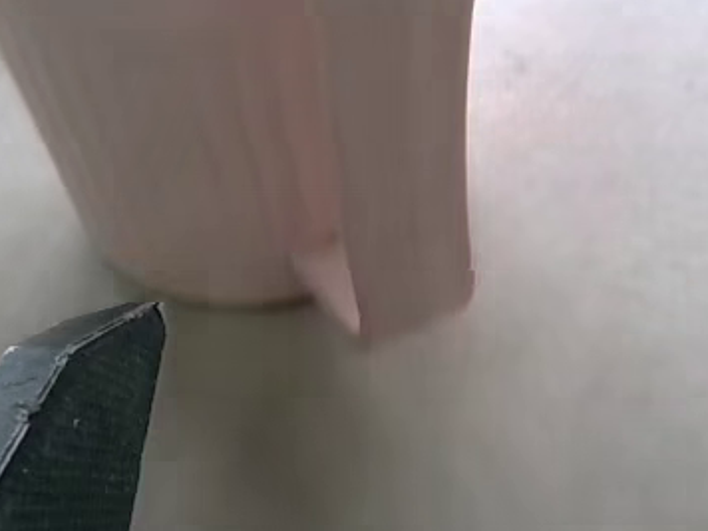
### What's the depth to the spot at (102, 456) in centimeters? Digits only.
8.0

### I'd like the distance from the camera to the spot at (74, 530). Measure in centimeters. Digits only.
7.2

### From the camera, how far is the spot at (454, 422) in centimeters? Digits only.
12.4

### Estimate how far from the lens the spot at (655, 150) is. Measure in centimeters. Digits only.
17.9

### i need the depth for the spot at (613, 28)
Measure in centimeters. Digits only.
21.8

### From this vantage point, how far off is the spot at (643, 26) in centimeters? Digits only.
21.8

